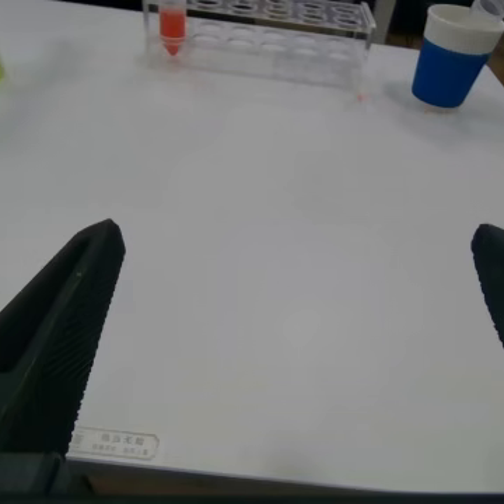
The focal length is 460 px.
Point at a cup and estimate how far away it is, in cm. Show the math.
Pixel: (461, 35)
Endpoints: (423, 43), (487, 57)
Size in pixels = √((487 − 423)² + (57 − 43)²) = 66 px
Real size ≈ 6.5 cm
Depth = focal length × real size ÷ size in pixels = 460 × 6.5 ÷ 66 = 45.3 cm
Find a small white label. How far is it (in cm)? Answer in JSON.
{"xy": [94, 441], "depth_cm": 21.4}
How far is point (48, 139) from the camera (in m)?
0.382
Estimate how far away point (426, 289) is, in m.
0.310
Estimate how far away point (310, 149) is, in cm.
41.8
